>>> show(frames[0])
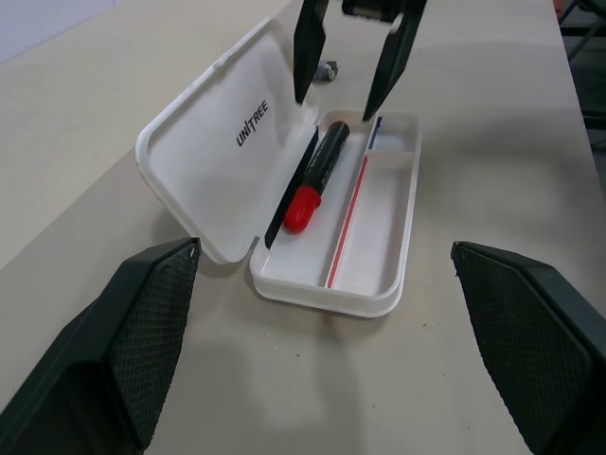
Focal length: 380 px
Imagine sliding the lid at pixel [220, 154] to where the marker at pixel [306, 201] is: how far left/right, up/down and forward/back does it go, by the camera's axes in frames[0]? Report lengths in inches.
1.9 inches right, 0.9 inches down, 1.4 inches forward
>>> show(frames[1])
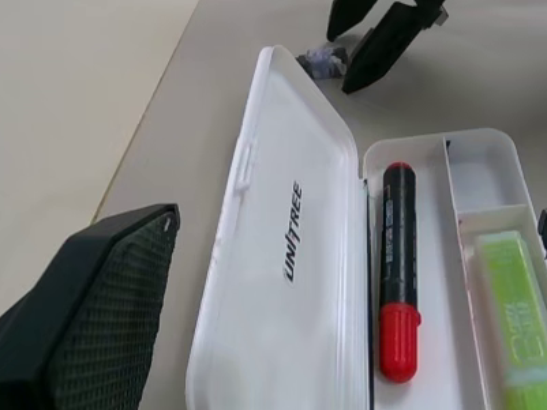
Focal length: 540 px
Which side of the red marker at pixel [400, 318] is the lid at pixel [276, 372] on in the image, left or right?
Left
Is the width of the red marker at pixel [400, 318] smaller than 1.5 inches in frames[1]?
Yes
